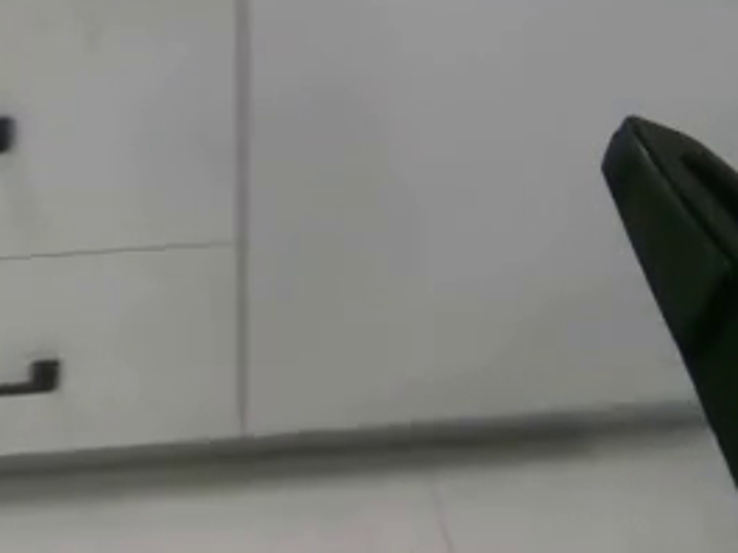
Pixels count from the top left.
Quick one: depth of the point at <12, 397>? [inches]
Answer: Roughly 26.3 in.
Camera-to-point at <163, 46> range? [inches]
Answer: Roughly 19.5 in.
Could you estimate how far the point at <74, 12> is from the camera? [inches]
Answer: Roughly 18.5 in.
